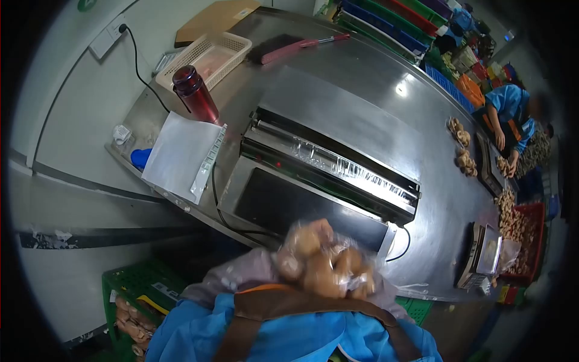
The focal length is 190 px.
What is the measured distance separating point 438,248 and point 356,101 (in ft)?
2.222

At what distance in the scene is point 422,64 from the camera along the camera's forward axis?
1687mm

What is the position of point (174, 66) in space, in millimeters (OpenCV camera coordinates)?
(-479, -455, 550)

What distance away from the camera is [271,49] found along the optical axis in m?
0.635

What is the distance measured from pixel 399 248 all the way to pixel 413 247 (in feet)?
0.332

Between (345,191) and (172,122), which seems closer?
(345,191)

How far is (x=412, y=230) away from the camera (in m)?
0.563

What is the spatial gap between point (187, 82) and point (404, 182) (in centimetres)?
62.8

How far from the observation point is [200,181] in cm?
49.2

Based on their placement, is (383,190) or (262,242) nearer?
(383,190)

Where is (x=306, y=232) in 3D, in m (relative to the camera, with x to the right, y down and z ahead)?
(0.023, 0.079, 0.259)

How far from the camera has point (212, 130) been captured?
0.528 metres

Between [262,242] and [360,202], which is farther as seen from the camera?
[262,242]

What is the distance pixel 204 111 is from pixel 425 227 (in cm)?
89.4

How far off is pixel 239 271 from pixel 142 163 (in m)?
0.518

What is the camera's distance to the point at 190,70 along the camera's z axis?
35.6cm

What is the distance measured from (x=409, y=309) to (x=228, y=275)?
0.922 metres

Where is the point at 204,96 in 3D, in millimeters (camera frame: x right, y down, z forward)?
(-247, -229, 451)

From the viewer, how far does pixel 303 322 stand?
6.48 inches

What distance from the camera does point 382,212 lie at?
0.451m

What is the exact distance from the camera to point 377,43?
758 mm
